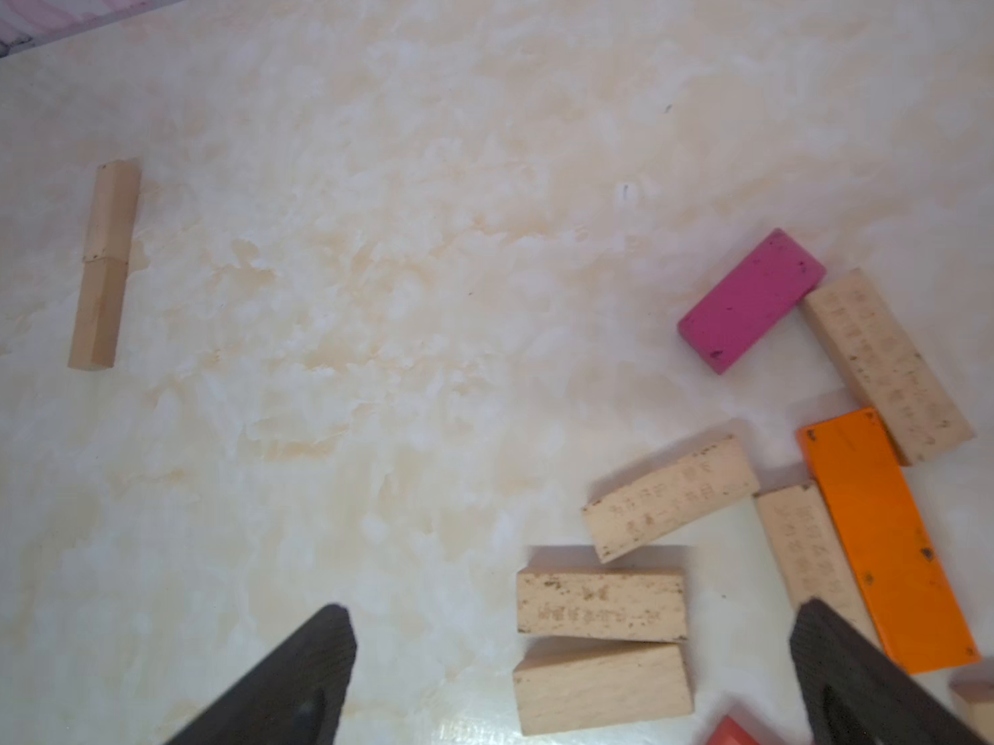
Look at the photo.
Q: How distant is the dotted light-wood block seen at (889, 378) from the gripper fingertips?
A: About 16.5 centimeters.
Q: What's the image-vertical offset of the orange block seen at (925, 634) from the gripper's line in the wrist camera?
A: 6.6 centimeters down.
Q: The distance from the gripper fingertips to the plain block seen at (599, 603) is what?
A: About 11.1 centimeters.
Q: Using the camera on my hand, how far up or down is the magenta block seen at (778, 275) from where I point?
A: 3.4 centimeters up.
Q: What distance along the pointing axis separates the jaws from the magenta block seen at (778, 275)?
A: About 13.5 centimeters.
Q: need to line the fingers up with the magenta block seen at (778, 275), which way, left or right?
A: Right.
